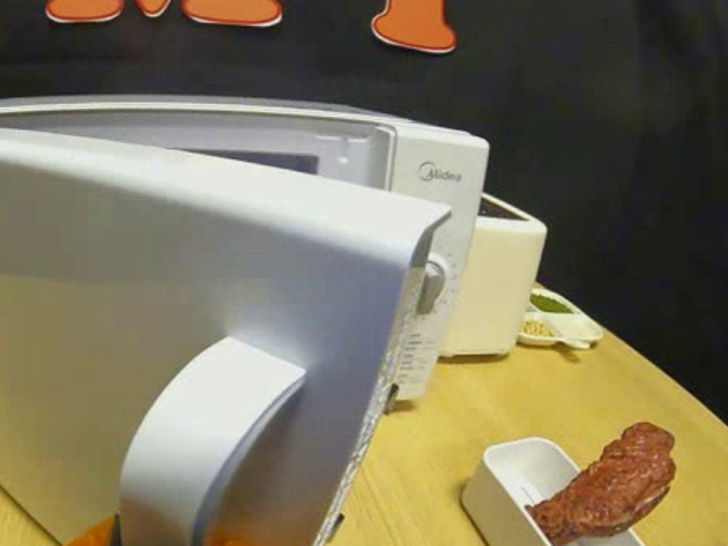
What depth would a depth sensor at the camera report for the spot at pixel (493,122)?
roughly 35.0 in
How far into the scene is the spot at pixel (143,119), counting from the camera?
roughly 10.9 in
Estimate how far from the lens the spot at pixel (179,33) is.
roughly 26.0 in
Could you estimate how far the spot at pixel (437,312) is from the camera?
roughly 15.4 in
